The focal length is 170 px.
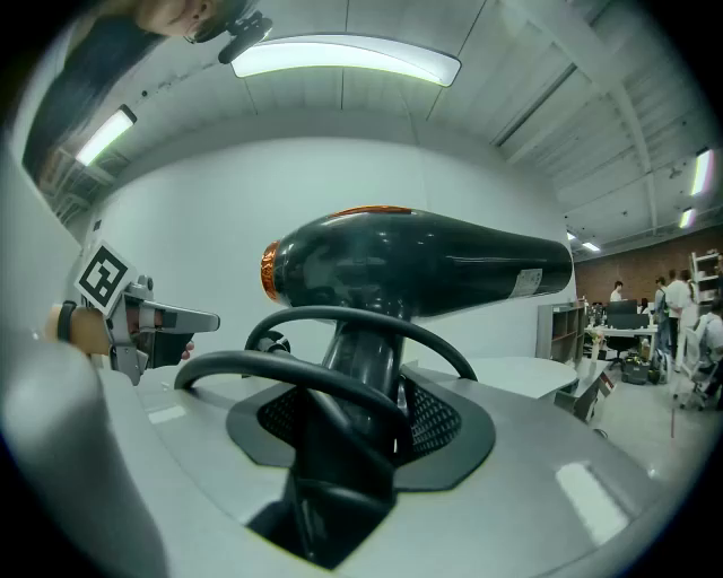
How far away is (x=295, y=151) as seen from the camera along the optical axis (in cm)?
88.6

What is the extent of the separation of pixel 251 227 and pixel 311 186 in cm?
40.3

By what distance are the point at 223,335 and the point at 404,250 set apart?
1.031m

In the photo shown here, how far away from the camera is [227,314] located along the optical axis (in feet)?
2.461

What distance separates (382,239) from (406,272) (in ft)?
0.080

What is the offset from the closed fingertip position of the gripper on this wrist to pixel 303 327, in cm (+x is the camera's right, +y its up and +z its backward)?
(-27.5, -15.2, -67.0)

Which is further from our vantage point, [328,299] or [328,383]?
[328,299]

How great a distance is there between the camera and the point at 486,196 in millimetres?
1003

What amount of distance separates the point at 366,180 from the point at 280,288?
101.5 cm

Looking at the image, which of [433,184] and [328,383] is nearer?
[328,383]

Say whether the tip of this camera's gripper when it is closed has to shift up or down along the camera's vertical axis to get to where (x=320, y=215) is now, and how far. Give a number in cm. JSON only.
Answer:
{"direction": "up", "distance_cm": 42.7}

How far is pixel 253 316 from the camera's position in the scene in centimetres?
76.6

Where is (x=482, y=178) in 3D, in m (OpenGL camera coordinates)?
(0.924, 0.816, -1.021)

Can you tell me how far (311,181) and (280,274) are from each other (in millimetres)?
996

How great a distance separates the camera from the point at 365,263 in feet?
0.327

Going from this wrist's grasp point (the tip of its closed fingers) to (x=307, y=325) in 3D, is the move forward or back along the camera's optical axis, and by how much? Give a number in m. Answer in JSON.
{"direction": "forward", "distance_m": 0.673}

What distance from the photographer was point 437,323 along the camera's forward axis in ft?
2.848

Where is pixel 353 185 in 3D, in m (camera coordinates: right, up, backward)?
(-0.054, 0.570, -0.895)

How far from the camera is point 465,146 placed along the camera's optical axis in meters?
1.048

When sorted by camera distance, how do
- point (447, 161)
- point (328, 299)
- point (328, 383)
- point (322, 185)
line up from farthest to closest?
1. point (447, 161)
2. point (322, 185)
3. point (328, 299)
4. point (328, 383)

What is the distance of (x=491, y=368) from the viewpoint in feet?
2.257

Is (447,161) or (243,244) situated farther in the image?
(447,161)

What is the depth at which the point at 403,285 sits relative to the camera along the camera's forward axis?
3.98 inches

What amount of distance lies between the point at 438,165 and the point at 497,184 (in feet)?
1.823

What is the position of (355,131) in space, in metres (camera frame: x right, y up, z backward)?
(-0.050, 1.073, -0.951)

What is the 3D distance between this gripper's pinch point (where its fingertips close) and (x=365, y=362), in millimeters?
27

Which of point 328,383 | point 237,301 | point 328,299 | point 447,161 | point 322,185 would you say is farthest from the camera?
point 447,161
